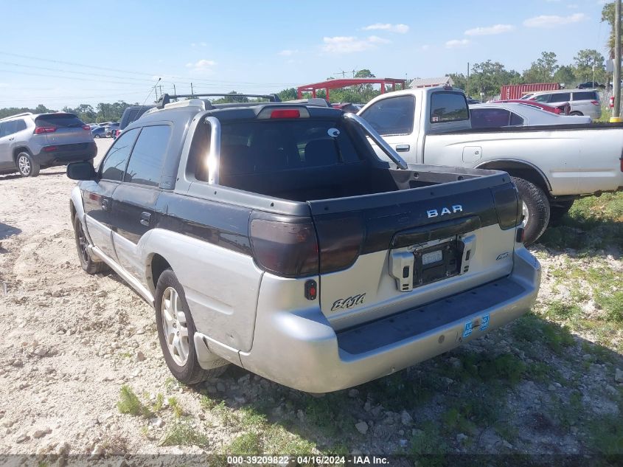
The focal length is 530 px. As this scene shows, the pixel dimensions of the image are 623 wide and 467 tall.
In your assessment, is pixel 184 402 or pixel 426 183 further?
pixel 426 183

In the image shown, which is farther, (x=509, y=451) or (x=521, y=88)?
(x=521, y=88)

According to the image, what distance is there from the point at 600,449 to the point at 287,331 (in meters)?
1.92

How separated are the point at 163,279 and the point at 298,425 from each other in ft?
4.30

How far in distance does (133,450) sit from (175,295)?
98cm

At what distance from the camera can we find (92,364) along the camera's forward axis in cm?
405

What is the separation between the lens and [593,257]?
6113 millimetres

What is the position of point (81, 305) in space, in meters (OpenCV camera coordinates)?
(-2.22, 0.70, 5.12)

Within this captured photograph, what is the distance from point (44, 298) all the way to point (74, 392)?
2008 millimetres

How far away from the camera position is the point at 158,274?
3873 mm

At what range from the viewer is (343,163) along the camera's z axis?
14.5 ft

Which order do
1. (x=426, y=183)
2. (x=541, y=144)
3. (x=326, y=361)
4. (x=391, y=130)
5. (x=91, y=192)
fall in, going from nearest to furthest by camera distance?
(x=326, y=361), (x=426, y=183), (x=91, y=192), (x=541, y=144), (x=391, y=130)

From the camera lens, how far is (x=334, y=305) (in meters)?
2.72

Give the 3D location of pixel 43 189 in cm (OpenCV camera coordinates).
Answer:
(-635, -103, 1255)

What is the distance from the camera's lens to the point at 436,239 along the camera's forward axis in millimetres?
3043

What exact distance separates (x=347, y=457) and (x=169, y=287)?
5.15 ft

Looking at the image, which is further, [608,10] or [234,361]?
[608,10]

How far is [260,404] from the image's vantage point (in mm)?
3404

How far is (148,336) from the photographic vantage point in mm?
4461

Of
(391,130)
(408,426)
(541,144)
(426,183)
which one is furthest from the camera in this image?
(391,130)

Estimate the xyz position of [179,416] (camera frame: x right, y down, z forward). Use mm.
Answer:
(-829, 1148, 3328)

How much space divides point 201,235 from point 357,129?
199 cm

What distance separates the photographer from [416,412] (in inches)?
131
